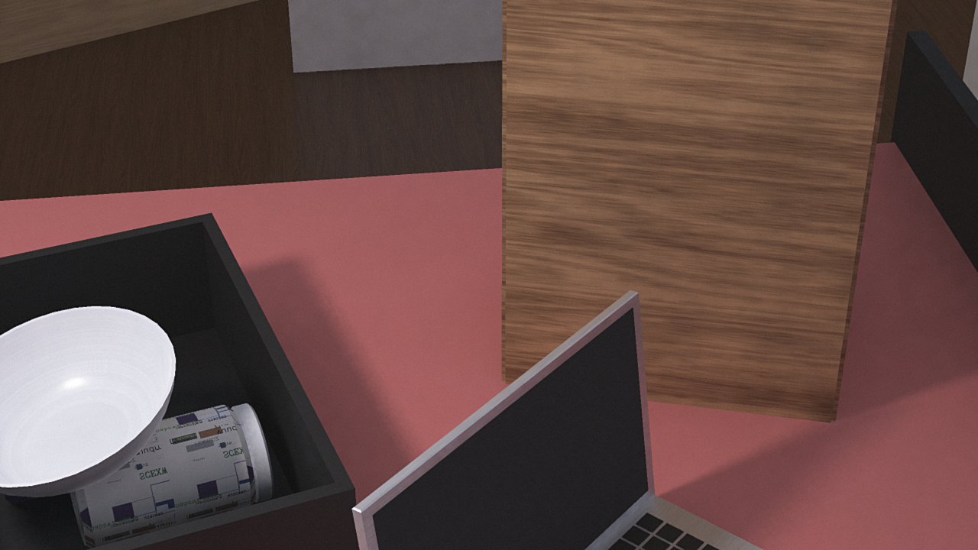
Operator: Tell me the distance from the camera to the bowl @ column 79, row 397. (in meters)
Robot: 1.33
Operator: Estimate the distance between the camera and the jar @ column 180, row 477. (in meters)
Robot: 1.30
Operator: Can you tell how far pixel column 429, row 321 is from the camera in meters?
Robot: 1.58
Operator: Please report the distance between the lens and pixel column 548, row 286. (in meters)
Robot: 1.44
Operator: In this photo, does pixel column 368, row 128 lie less than 6.4 meters from the point the shot was taken from?
Robot: Yes.
Operator: What is the distance between the camera and pixel column 625, row 313 in meters?
Robot: 1.27
Operator: How far is pixel column 82, row 538 from me, looking through this camera in meters?
Robot: 1.34
Operator: How far away from the viewer does pixel column 128, row 241 sit in meters?
Robot: 1.49
